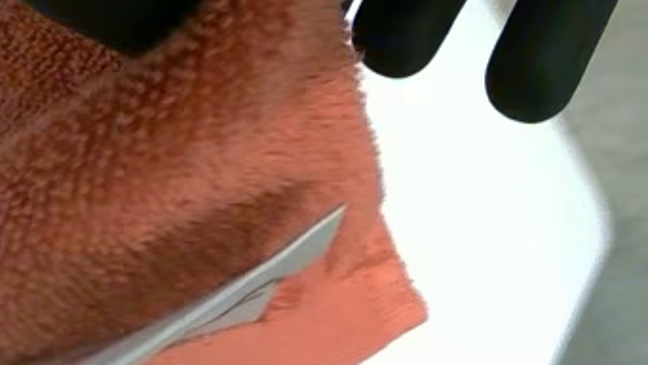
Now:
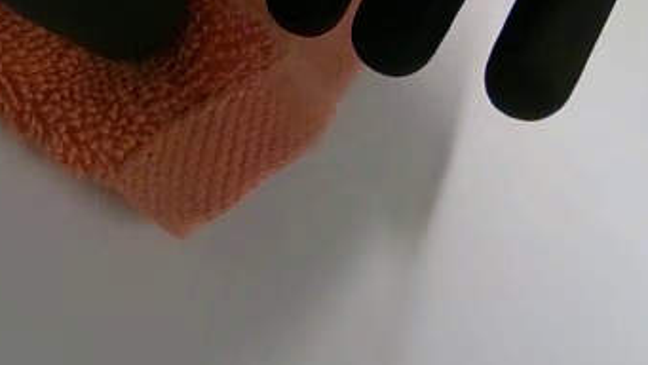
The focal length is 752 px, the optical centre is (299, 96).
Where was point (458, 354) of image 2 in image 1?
out of view
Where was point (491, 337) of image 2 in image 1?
out of view
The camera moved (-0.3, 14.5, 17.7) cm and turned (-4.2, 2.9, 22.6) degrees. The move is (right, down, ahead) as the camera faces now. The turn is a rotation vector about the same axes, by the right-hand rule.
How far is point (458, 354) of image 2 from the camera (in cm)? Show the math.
Match in image 1: out of view, so can't triangulate
Depth ≈ 14.2 cm
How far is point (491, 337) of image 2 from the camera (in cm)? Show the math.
Match in image 1: out of view, so can't triangulate
Depth ≈ 14.9 cm
